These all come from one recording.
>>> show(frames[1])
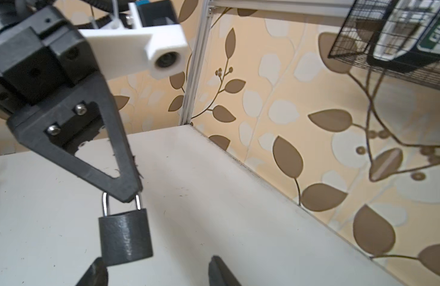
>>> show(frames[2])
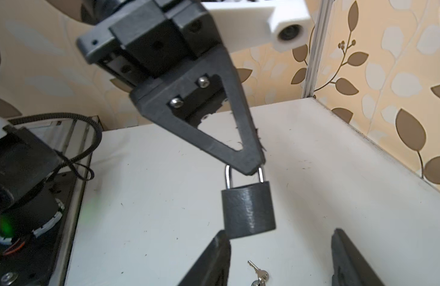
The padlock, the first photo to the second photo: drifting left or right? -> right
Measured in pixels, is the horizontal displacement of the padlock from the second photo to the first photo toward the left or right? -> left
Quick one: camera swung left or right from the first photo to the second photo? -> left
